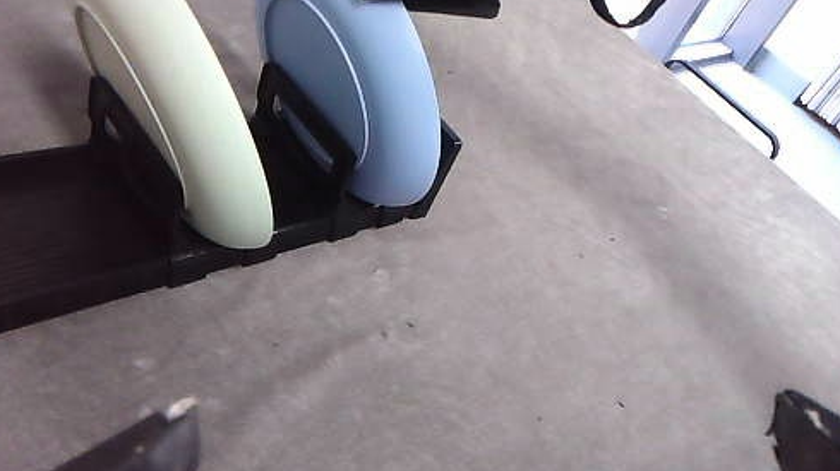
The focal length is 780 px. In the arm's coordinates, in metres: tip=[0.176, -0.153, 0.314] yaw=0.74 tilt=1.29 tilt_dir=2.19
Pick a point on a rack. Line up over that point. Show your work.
Rack: at (30, 213)
Spot straight below the gripper: below the image
Gap right in the image ≈ -0.188 m
Gap up in the image ≈ 0.297 m
Image right, in the arm's axes = (cos(yaw), sin(yaw)) = (cos(0.74), sin(0.74)) = (0.738, 0.674)
Image up, in the arm's axes = (-sin(yaw), cos(yaw)) = (-0.674, 0.738)
Move = gap right × image right + gap up × image up = -0.188 × (0.738, 0.674) + 0.297 × (-0.674, 0.738) = (-0.339, 0.092) m
New position = tip + move = (0.176, -0.153) + (-0.339, 0.092) = (-0.163, -0.061) m
Distance to move = √((-0.339)² + 0.092²) = 0.351 m
Already lined up (within 0.02 m)? 0.351 ≥ 0.02, so no
